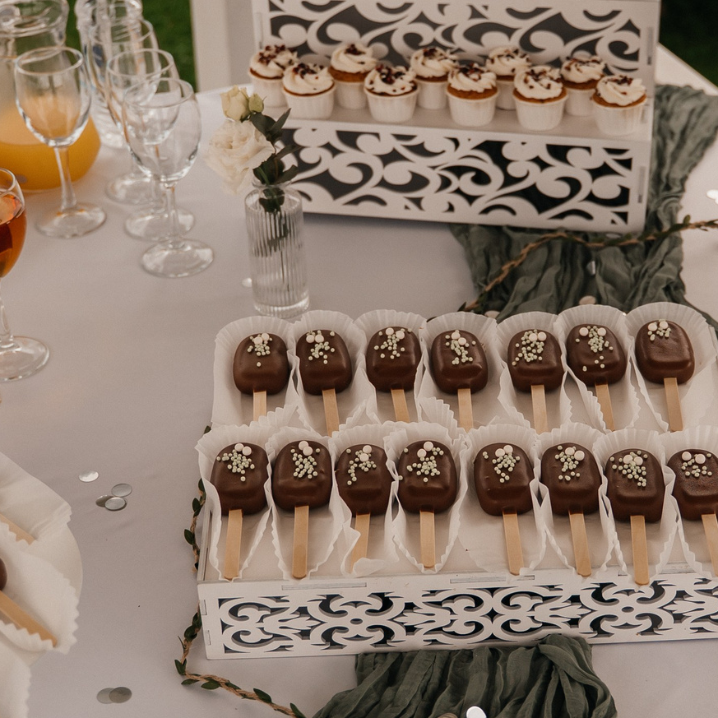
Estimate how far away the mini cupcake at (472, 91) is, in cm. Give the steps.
Opposite edges: (472, 64), (472, 126)
Physical span ≈ 6.3 cm
Span in pixels = 126 - 64 = 62 px
Focal length ≈ 1640 px
Distance = focal length * physical span / span in pixels = 1640 * 6.3 / 62 = 166.6 cm
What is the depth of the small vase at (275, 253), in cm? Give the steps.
Opposite edges: (284, 192), (290, 319)
Physical span ≈ 11.8 cm
Span in pixels = sqrt((290 - 284)^2 + (319 - 192)^2) = 127 px
Distance = focal length * physical span / span in pixels = 1640 * 11.8 / 127 = 152.4 cm
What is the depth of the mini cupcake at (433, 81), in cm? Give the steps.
Opposite edges: (431, 45), (431, 109)
Physical span ≈ 6.9 cm
Span in pixels = 109 - 45 = 64 px
Distance = focal length * physical span / span in pixels = 1640 * 6.9 / 64 = 176.8 cm
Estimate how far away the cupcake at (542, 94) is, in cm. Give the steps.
Opposite edges: (538, 66), (538, 130)
Physical span ≈ 6.3 cm
Span in pixels = 130 - 66 = 64 px
Distance = focal length * physical span / span in pixels = 1640 * 6.3 / 64 = 161.4 cm
